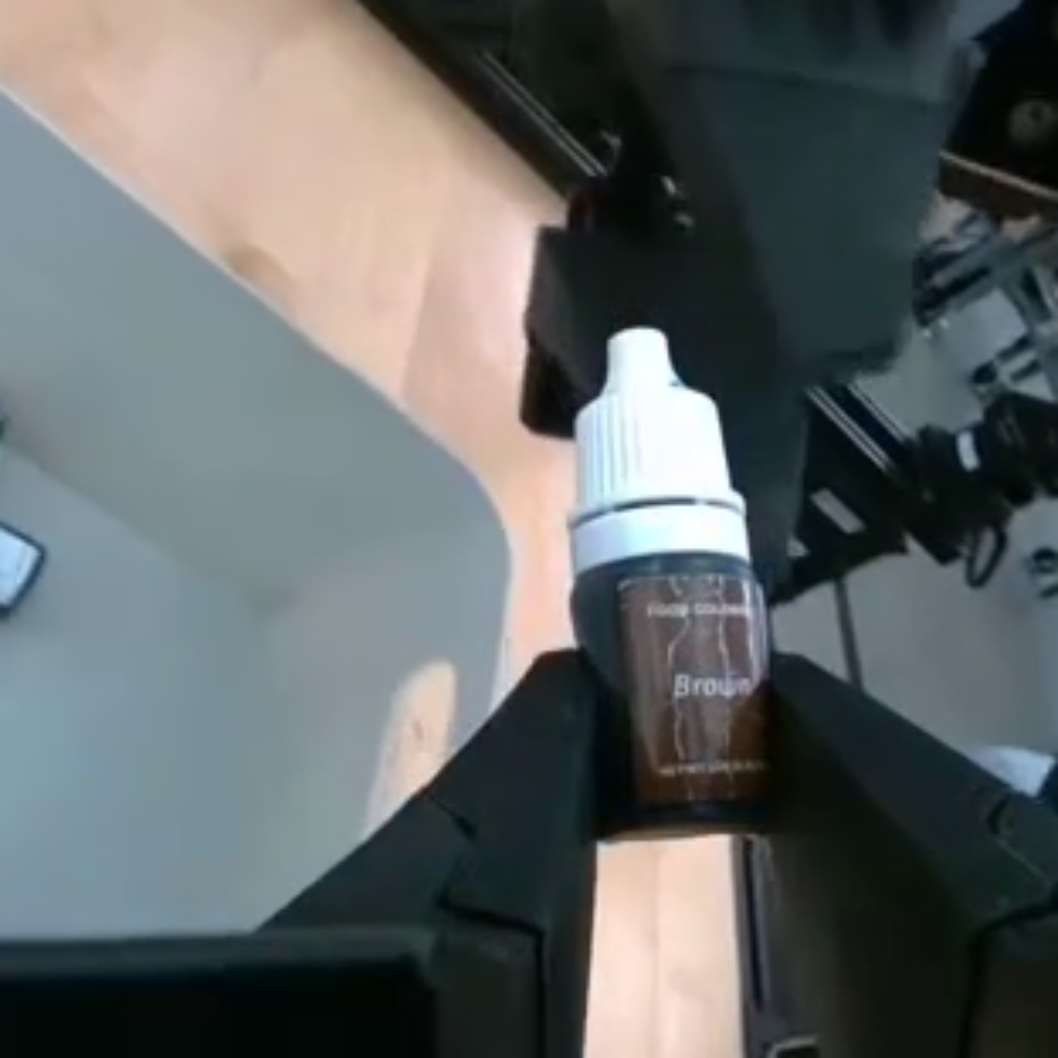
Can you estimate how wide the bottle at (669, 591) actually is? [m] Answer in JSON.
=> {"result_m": 0.017}
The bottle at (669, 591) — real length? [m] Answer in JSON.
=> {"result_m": 0.051}
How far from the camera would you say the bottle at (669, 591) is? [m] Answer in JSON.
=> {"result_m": 0.104}
